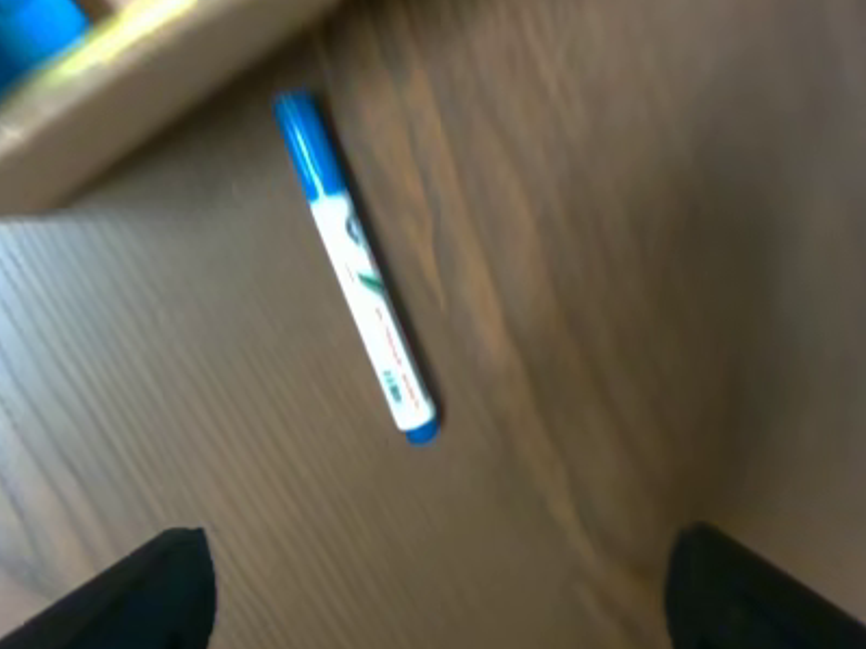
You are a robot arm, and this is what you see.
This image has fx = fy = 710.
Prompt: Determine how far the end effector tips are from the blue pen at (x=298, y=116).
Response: Around 19.5 cm.

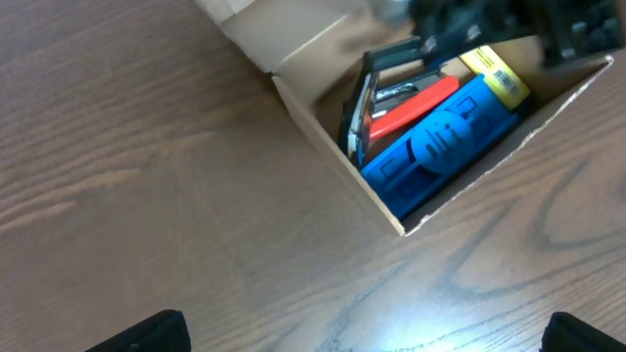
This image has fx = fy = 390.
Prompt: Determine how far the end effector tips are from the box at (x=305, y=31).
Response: Around 21.7 cm.

